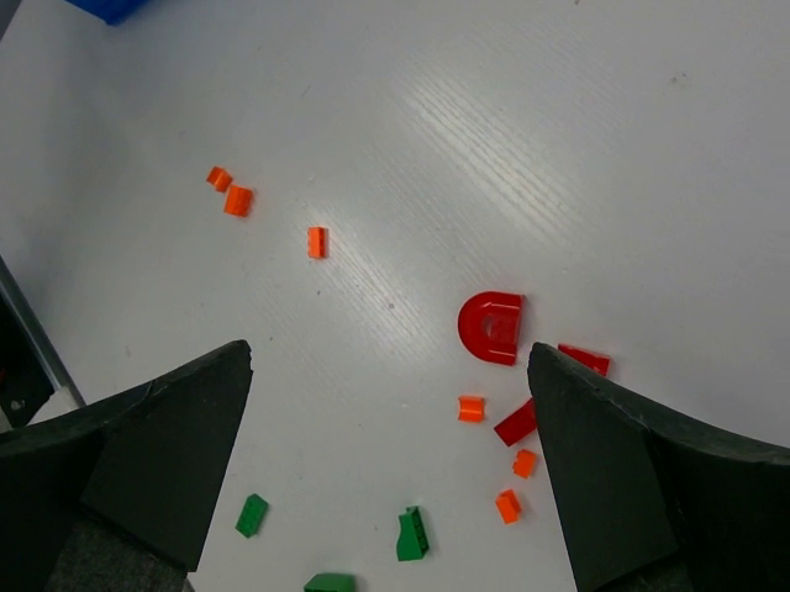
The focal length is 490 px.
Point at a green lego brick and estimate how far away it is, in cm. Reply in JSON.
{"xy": [412, 548], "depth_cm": 33.7}
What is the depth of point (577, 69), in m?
0.309
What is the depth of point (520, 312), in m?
0.313
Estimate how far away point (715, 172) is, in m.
0.280
